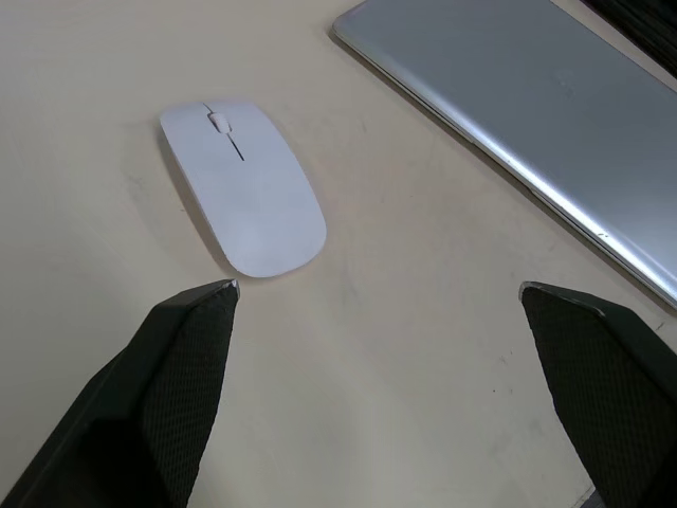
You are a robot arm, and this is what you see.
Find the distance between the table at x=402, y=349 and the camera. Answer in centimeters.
Approximately 19.0 centimeters.
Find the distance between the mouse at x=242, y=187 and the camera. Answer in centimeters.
Approximately 20.7 centimeters.
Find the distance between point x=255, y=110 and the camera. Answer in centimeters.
Approximately 23.3 centimeters.
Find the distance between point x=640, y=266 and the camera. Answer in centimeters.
Approximately 24.7 centimeters.
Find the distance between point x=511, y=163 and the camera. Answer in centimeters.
Approximately 25.9 centimeters.
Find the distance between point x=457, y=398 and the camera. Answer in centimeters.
Approximately 18.4 centimeters.
